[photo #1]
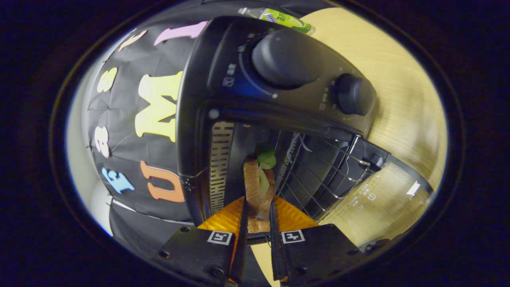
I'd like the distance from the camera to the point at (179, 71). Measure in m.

approx. 0.383 m

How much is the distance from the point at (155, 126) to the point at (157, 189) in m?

approx. 0.424 m

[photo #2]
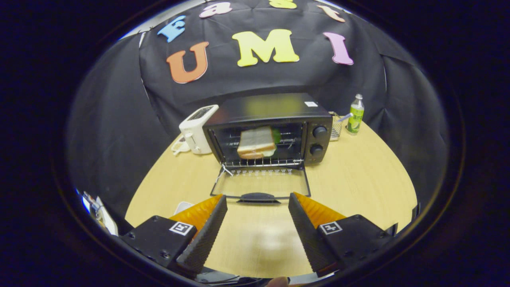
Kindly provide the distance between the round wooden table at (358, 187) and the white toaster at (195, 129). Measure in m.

approx. 0.552 m

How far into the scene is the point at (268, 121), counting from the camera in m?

approx. 0.281 m

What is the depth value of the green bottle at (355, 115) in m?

approx. 0.394 m

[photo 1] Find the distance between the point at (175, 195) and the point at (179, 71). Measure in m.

approx. 0.725 m

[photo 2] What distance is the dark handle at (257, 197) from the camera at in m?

approx. 0.275 m

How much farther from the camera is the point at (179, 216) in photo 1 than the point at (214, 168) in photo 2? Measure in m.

0.219 m

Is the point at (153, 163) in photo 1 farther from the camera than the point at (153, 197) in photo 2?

yes

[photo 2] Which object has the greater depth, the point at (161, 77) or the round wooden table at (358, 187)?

the point at (161, 77)

